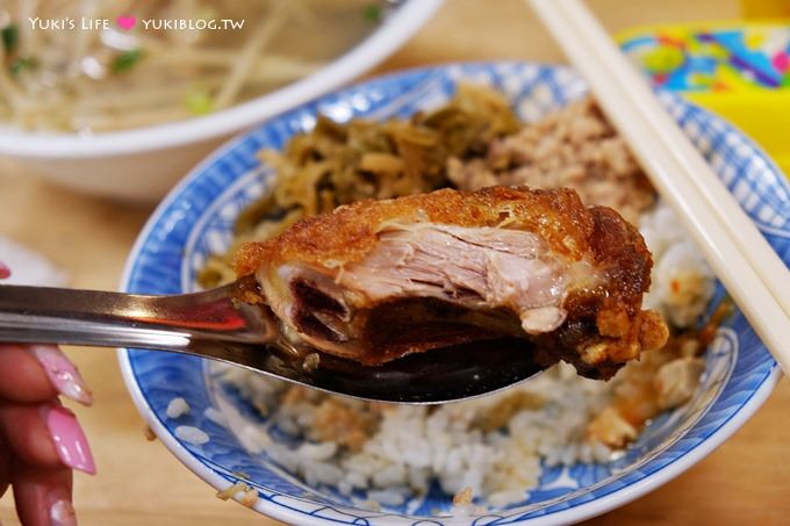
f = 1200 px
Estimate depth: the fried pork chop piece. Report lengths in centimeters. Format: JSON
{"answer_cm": 20.1}
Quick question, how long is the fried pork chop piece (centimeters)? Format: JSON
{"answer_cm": 7.0}
